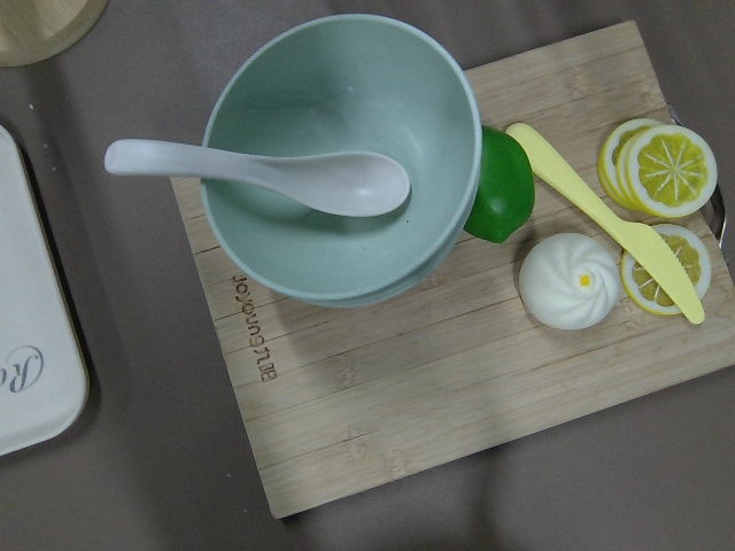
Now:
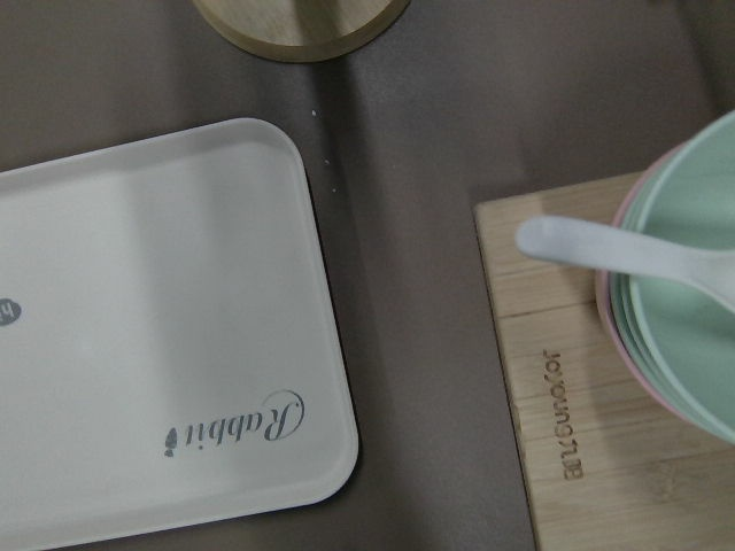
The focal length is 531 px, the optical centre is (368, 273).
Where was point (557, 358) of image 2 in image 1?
[244, 281]
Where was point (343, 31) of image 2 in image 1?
[45, 35]
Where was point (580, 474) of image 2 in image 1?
[274, 375]
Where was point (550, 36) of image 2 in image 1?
[220, 26]
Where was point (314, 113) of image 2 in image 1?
[31, 106]
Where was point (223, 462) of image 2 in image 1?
out of view
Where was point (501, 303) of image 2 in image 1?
[193, 242]
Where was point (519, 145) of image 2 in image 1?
[204, 114]
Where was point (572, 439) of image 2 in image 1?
[264, 346]
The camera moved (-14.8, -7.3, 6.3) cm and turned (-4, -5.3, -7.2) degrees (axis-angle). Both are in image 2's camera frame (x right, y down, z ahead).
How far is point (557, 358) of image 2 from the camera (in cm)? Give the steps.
Match in image 1: (244, 281)
Lens distortion: small
Corrected for the turn = (244, 281) rotated by (4, 5.3, 7.2) degrees = (297, 232)
Disparity in x = 297 - 557 = -260 px
Pixels from centre = 297 - 368 = -71 px
Depth = (focal length · move right - pixels from centre · move ahead) / disparity = (531 · (-14.8) - (-71) · 6.3) / (-260) = (-7858.8 - (-447.3)) / (-260) = -7411.5 / (-260) = 28.5 cm
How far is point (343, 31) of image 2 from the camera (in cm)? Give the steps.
Match in image 1: (45, 35)
Lens distortion: small
Corrected for the turn = (45, 35) rotated by (4, 5.3, 7.2) degrees = (132, -34)
Disparity in x = 132 - 343 = -211 px
Pixels from centre = 132 - 368 = -236 px
Depth = (focal length · move right - pixels from centre · move ahead) / disparity = (531 · (-14.8) - (-236) · 6.3) / (-211) = (-7858.8 - (-1486.8)) / (-211) = -6372 / (-211) = 30.2 cm
